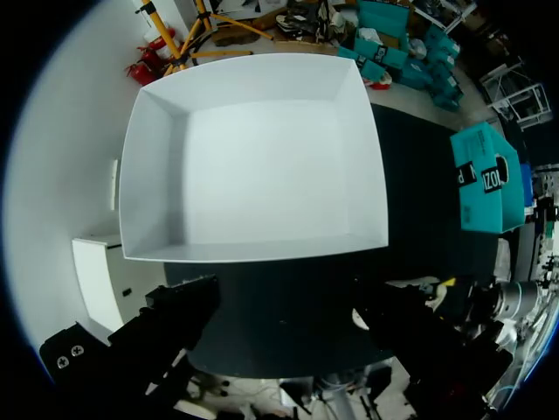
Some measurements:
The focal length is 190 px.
What's the camera's distance to the point at <307, 248>? Answer: 27.1 centimeters
What's the camera's distance to the point at <137, 273>? Answer: 97.3 centimeters
What's the camera's distance to the point at <199, 142>? Answer: 33.5 centimeters
